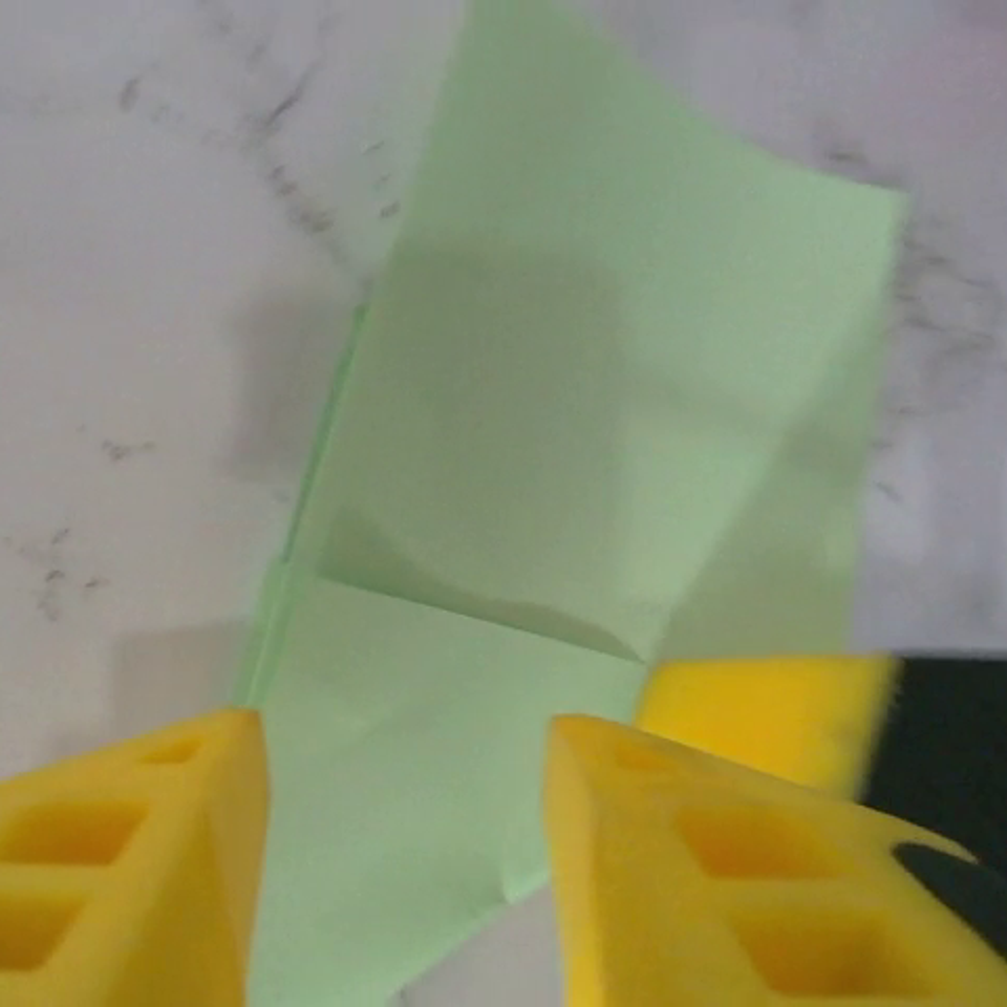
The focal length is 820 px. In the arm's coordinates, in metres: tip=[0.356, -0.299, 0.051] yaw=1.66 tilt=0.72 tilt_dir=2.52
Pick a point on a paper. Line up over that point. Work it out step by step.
Paper: at (569, 420)
Where the gripper would land: (286, 690)
Offset right in the picture ≈ 0.054 m
Offset up in the picture ≈ 0.045 m
Picture right, in the arm's axes = (cos(yaw), sin(yaw)) = (cos(1.66), sin(1.66)) = (-0.089, 0.996)
Picture up, in the arm's axes = (-sin(yaw), cos(yaw)) = (-0.996, -0.089)
Move = offset right × picture right + offset up × picture up = 0.054 × (-0.089, 0.996) + 0.045 × (-0.996, -0.089) = (-0.050, 0.050) m
New position = tip + move = (0.356, -0.299) + (-0.050, 0.050) = (0.306, -0.249) m
Length of the move = √((-0.050)² + 0.050²) = 0.071 m
Lined up already (within 0.02 m)? 0.071 ≥ 0.02, so no
